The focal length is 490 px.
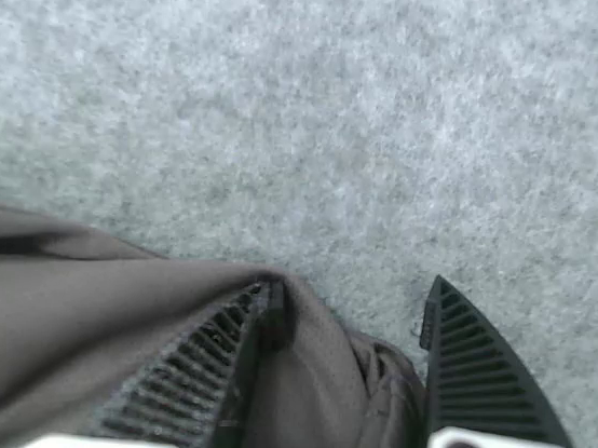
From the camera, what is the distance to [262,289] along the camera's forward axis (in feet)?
0.42

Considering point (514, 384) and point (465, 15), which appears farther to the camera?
point (465, 15)

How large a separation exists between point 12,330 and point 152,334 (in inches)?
1.34

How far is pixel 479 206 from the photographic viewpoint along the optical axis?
0.468 ft

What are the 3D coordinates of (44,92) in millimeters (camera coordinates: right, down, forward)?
(-72, -37, 144)

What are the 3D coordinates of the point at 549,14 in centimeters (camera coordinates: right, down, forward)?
(7.1, -6.0, 13.7)

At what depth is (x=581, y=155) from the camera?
0.14 meters

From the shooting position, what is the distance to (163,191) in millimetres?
147

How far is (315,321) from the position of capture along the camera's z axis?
13.3 cm

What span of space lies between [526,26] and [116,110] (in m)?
0.12

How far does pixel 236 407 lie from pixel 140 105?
0.09m

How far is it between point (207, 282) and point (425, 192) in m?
0.07

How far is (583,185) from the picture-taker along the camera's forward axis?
14.1cm

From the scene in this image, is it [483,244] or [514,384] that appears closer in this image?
[514,384]

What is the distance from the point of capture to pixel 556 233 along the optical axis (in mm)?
142

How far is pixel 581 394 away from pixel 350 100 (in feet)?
0.37

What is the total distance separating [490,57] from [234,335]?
4.13 inches

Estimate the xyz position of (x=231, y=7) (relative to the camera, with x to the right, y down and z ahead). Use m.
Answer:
(-0.019, -0.061, 0.140)

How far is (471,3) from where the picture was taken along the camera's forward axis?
0.452 feet

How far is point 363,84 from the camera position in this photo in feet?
0.46

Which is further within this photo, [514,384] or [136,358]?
[136,358]
